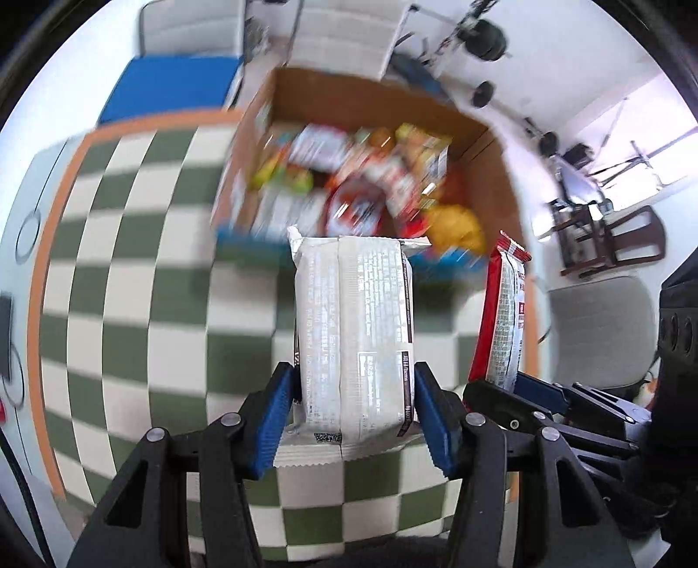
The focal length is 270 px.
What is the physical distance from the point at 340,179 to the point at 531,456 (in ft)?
1.00

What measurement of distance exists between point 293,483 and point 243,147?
13.82 inches

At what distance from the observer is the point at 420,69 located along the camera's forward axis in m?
1.29

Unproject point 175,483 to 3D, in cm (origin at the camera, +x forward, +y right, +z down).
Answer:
(4.9, -5.2, 5.6)

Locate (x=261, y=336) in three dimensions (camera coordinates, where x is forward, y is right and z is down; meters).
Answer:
(0.257, -0.093, 0.047)

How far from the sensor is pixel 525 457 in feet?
0.18

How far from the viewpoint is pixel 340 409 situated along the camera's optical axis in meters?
0.10

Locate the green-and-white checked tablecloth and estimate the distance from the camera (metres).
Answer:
(131, 280), 0.235 metres

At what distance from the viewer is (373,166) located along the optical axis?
0.994 ft

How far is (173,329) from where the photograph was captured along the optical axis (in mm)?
232

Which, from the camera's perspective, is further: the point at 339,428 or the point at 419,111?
the point at 419,111

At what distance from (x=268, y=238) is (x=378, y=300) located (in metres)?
0.13

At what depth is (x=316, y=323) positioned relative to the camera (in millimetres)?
106

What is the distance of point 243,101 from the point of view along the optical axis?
1100 millimetres

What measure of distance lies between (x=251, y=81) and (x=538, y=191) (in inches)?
83.55

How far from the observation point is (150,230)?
254 millimetres

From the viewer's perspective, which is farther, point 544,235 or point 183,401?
point 544,235

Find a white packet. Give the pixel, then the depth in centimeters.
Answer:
(354, 332), 10.5 centimeters

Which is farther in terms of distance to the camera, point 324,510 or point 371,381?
point 324,510
